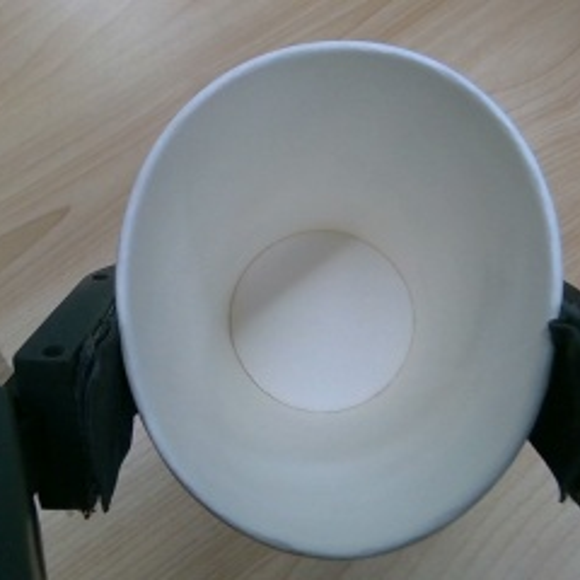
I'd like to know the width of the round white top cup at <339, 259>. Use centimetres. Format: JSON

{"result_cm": 6.8}

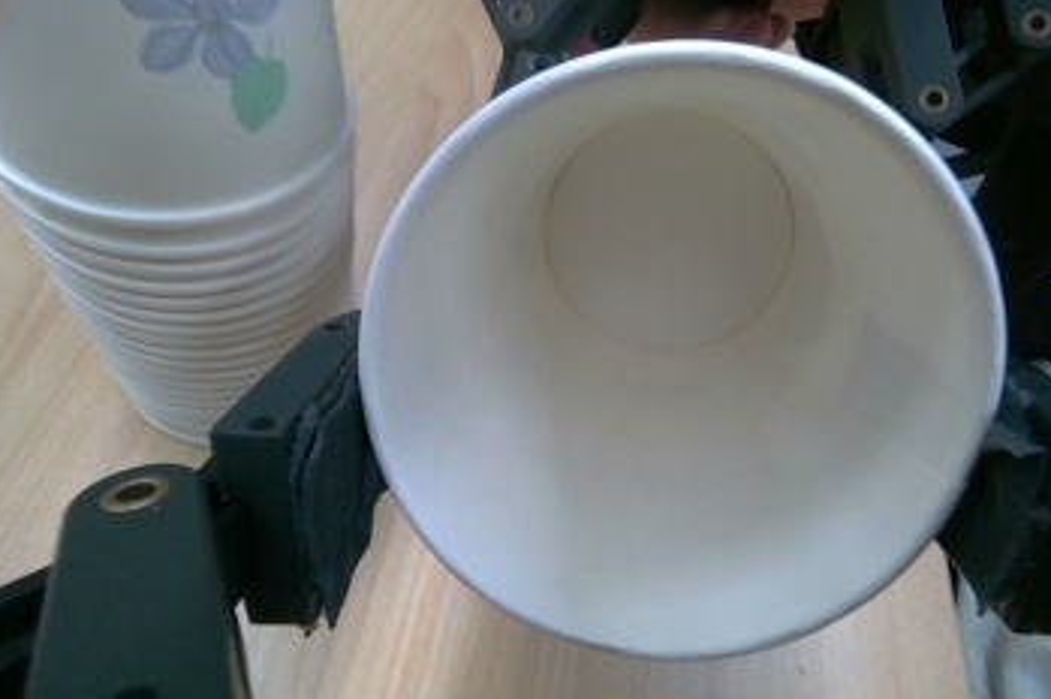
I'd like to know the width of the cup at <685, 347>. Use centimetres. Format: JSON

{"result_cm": 7.1}

